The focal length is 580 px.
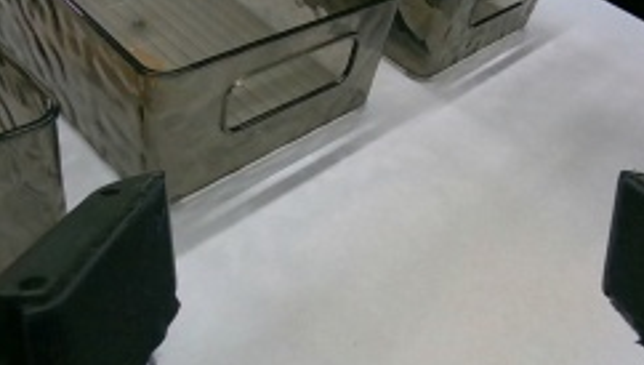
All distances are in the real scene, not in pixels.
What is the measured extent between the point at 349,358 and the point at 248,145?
0.362 feet

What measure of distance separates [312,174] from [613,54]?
30.9 centimetres

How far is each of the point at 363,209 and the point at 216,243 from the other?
0.075m

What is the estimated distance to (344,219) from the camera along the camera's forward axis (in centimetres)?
28.1

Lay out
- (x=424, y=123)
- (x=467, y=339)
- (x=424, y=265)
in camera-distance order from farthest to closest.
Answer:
(x=424, y=123) > (x=424, y=265) > (x=467, y=339)

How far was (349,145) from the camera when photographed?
0.319 m

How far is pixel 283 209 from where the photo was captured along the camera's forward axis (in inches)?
10.96

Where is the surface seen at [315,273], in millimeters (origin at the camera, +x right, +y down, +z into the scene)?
(-3, 40, 256)

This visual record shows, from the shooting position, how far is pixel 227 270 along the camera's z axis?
0.818ft

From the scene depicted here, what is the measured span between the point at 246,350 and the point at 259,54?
118 millimetres

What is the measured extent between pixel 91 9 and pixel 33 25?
0.314 feet

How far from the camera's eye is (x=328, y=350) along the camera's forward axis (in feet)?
0.761

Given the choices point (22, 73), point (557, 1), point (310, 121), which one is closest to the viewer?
point (22, 73)

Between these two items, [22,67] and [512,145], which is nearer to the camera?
[22,67]

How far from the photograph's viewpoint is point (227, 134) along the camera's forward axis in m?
0.260

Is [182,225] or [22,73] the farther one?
[182,225]

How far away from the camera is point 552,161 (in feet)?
1.129

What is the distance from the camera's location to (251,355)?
22.4 cm

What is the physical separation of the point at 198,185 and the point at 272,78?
98 millimetres

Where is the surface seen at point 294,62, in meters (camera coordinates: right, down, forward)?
(-0.017, -0.074, 0.355)

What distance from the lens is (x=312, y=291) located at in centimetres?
24.9

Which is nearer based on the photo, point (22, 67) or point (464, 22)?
point (22, 67)

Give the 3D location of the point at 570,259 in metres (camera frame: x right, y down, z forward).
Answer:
(0.127, 0.039, 0.291)
